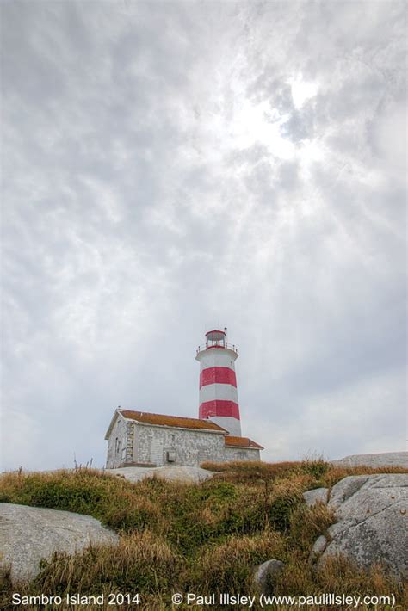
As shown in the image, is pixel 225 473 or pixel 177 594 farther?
pixel 225 473

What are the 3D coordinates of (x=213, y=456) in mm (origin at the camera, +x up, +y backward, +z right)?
(-10903, -27172, 714)

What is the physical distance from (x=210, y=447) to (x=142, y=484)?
52.6 ft

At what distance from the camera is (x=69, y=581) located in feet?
18.1

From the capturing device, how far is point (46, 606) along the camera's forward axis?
4.85m

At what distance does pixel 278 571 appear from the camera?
244 inches

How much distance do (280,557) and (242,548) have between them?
2.26 ft

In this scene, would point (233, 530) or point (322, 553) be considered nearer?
point (322, 553)

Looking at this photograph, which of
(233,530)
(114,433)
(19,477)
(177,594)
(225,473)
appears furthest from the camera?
(114,433)

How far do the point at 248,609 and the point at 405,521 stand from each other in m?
3.29

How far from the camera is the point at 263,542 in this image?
7125 millimetres

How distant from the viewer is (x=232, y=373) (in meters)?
33.5

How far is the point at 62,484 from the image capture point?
9484mm

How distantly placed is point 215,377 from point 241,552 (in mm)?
25611

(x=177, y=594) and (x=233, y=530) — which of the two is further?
(x=233, y=530)

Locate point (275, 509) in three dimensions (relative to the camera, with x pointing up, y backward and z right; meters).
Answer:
(-4.74, -8.77, 1.67)

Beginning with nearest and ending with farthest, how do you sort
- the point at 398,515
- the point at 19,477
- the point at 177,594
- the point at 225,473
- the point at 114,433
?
1. the point at 177,594
2. the point at 398,515
3. the point at 19,477
4. the point at 225,473
5. the point at 114,433

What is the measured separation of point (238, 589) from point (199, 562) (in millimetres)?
1171

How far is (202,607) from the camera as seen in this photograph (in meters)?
5.18

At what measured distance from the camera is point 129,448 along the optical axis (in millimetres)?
24562

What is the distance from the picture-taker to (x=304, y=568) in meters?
6.38

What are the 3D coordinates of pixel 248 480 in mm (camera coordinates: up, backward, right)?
(-6005, -12906, 1520)

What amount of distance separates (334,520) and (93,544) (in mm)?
4693
